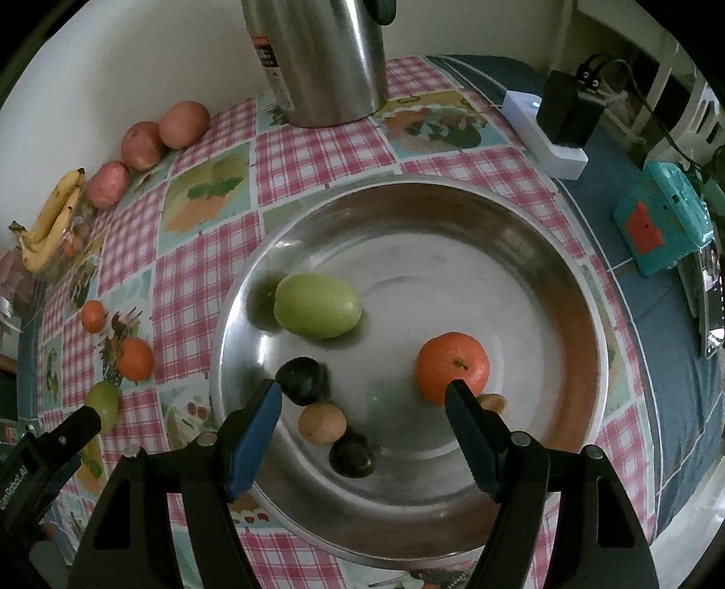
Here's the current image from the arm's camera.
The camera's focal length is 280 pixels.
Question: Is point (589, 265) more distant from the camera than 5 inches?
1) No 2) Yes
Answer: 2) Yes

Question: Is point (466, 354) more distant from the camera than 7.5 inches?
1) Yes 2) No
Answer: 2) No

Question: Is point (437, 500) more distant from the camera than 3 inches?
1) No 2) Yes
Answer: 2) Yes

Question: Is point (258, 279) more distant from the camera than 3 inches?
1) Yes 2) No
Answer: 1) Yes

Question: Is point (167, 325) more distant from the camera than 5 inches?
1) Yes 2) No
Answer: 1) Yes

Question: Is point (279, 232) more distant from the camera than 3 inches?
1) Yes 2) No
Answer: 1) Yes

